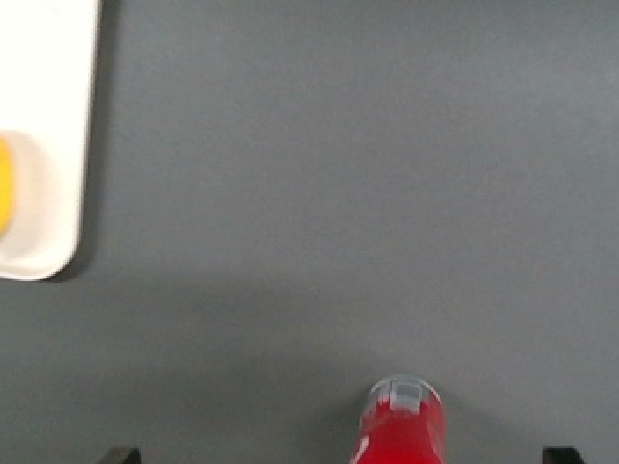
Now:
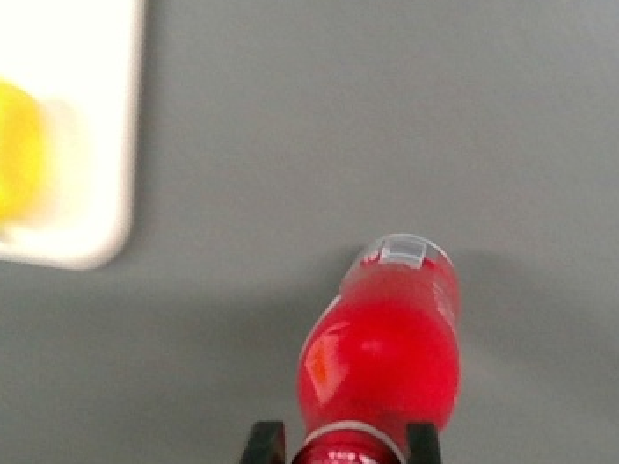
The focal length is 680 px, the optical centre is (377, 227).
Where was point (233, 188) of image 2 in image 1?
[171, 221]
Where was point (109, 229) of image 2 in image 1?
[64, 251]
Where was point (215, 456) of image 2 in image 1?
[150, 449]
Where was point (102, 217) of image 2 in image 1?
[58, 240]
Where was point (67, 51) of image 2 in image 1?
[31, 96]
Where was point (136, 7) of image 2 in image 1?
[92, 61]
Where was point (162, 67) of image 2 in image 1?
[113, 114]
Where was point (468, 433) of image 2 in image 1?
hidden
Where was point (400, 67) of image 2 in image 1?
[317, 124]
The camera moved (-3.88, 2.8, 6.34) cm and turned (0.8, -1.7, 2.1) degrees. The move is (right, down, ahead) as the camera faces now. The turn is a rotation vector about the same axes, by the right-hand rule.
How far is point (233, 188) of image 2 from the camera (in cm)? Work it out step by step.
In image 1: (171, 221)
Lens distortion: small
With the camera's turn undone = (171, 221) rotated by (-0.8, 1.7, -2.1) degrees = (193, 238)
Disparity in y = 238 − 188 = 50 px
Pixels from centre = 238 − 227 = 11 px
Depth = (focal length × move down − pixels from centre × move ahead) / disparity = (680 × 2.8 − 11 × 6.34) / 50 = (1904 − 69.74) / 50 = 1834.26 / 50 = 36.7 cm
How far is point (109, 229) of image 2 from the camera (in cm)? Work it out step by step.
In image 1: (64, 251)
Lens distortion: small
With the camera's turn undone = (64, 251) rotated by (-0.8, 1.7, -2.1) degrees = (89, 271)
Disparity in y = 271 − 229 = 42 px
Pixels from centre = 271 − 227 = 44 px
Depth = (focal length × move down − pixels from centre × move ahead) / disparity = (680 × 2.8 − 44 × 6.34) / 42 = (1904 − 278.96) / 42 = 1625.04 / 42 = 38.7 cm
